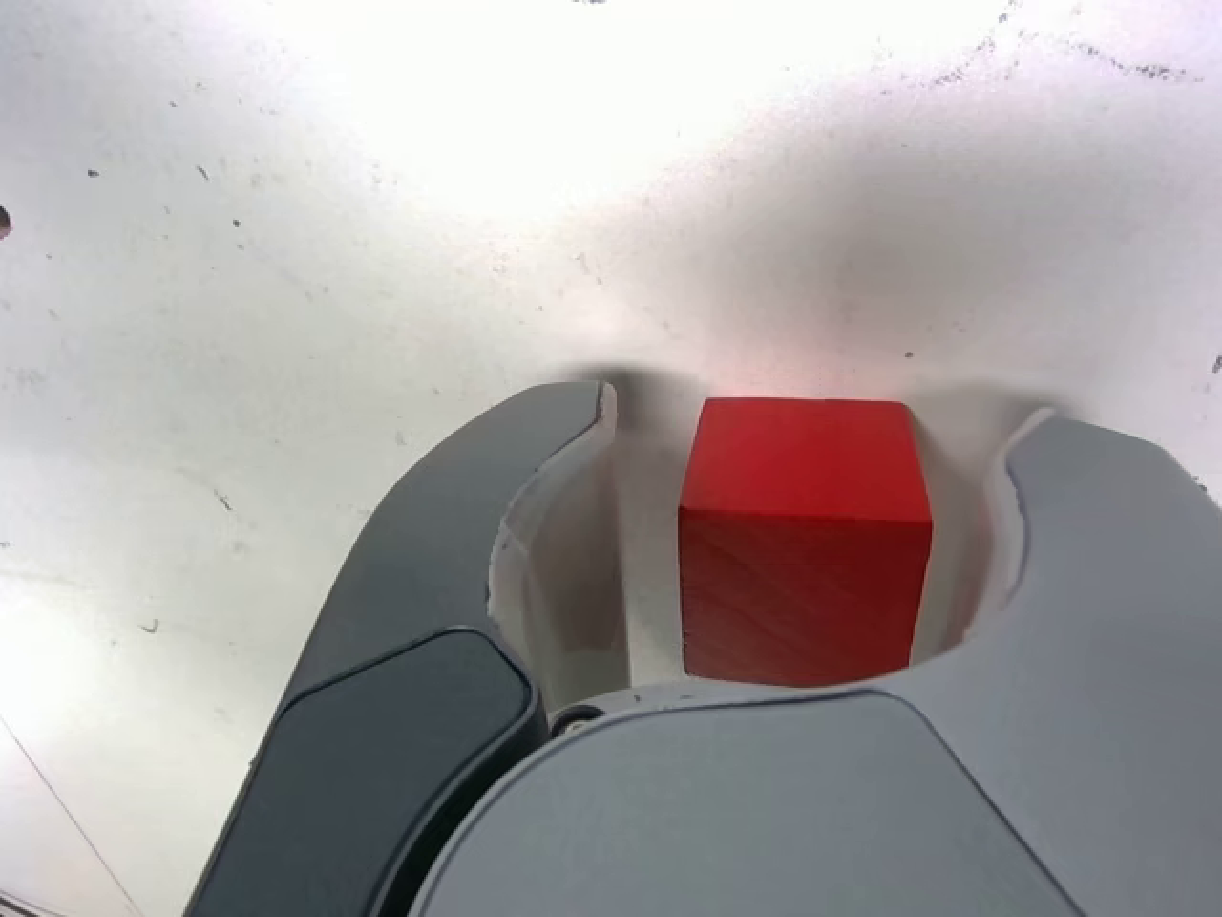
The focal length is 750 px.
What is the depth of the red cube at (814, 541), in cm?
11.6
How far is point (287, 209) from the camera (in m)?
0.15
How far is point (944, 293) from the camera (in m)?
0.13
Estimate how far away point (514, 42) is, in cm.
12.7
